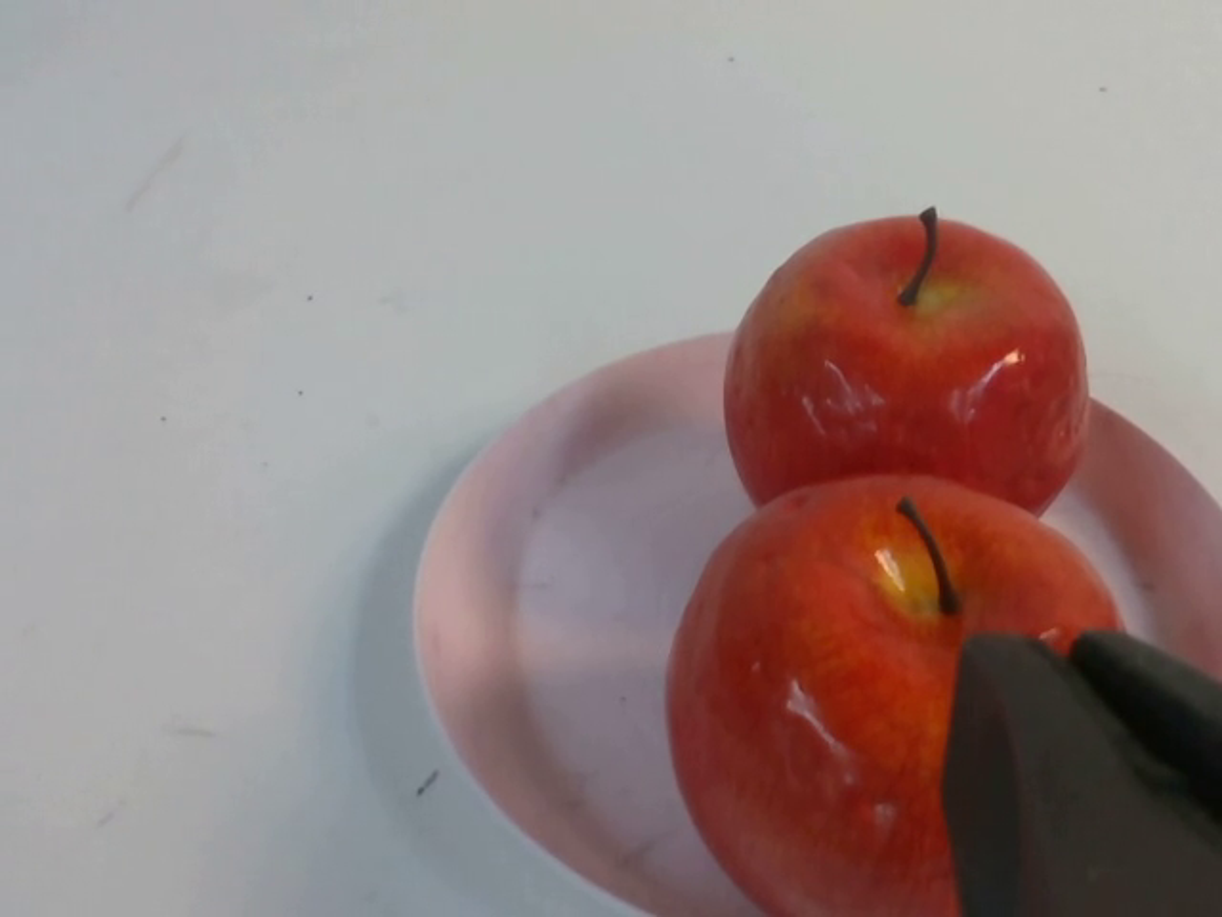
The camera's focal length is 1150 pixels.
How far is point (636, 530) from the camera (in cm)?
29.9
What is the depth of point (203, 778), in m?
0.256
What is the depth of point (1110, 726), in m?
0.089
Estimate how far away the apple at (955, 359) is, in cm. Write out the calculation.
Real span ≈ 7.5 cm
Edge pixels: (729, 352), (1086, 364)
Span in the image = √((1086 − 729)² + (364 − 352)²) = 357 px
Depth = focal length × real span ÷ span in the image = 1150 × 7.5 ÷ 357 = 24.2 cm
